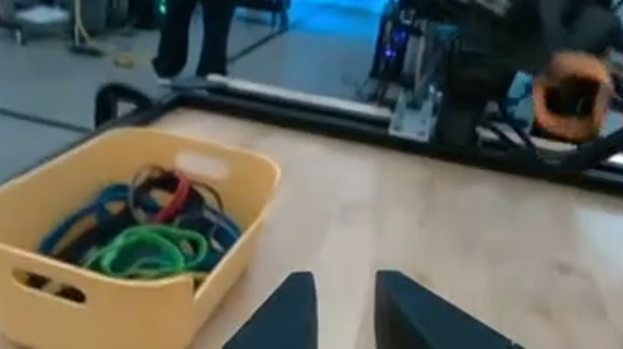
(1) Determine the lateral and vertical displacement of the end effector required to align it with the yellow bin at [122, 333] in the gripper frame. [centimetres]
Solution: 9.6 cm left, 12.3 cm down.
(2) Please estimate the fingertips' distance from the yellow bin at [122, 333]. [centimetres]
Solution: 23.1 cm.
